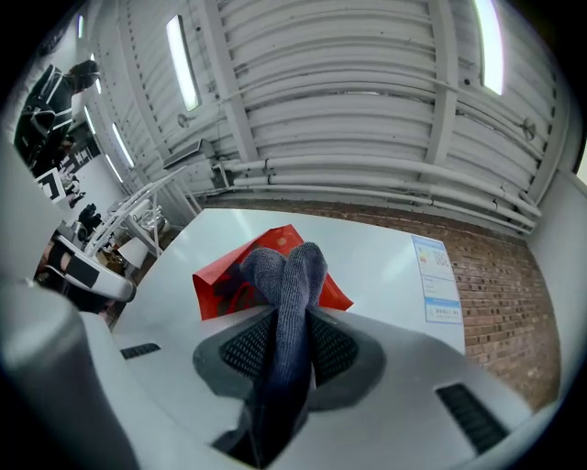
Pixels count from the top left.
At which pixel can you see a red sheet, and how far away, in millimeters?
(221, 285), 131 millimeters

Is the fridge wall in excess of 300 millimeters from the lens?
The camera can't see the fridge wall from here.

